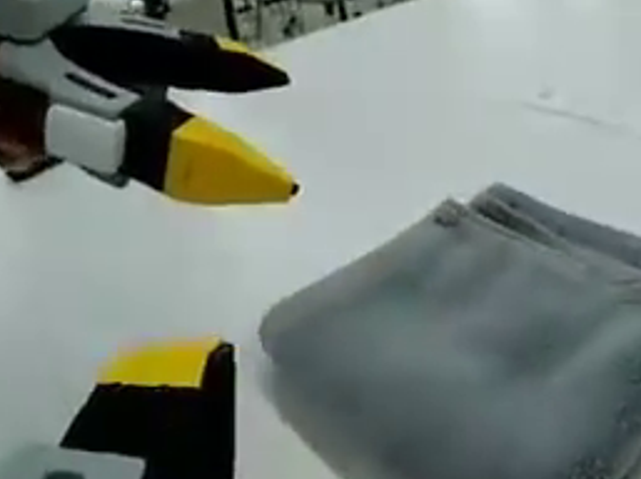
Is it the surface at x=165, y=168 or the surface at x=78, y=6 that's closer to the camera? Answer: The surface at x=165, y=168
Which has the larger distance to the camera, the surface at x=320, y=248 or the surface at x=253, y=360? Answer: The surface at x=320, y=248
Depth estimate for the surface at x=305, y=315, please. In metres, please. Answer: 0.281 m
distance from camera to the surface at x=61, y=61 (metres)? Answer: 0.191 m
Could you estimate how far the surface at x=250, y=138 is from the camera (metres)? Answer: 0.551 m
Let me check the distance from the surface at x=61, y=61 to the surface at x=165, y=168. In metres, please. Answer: 0.073 m
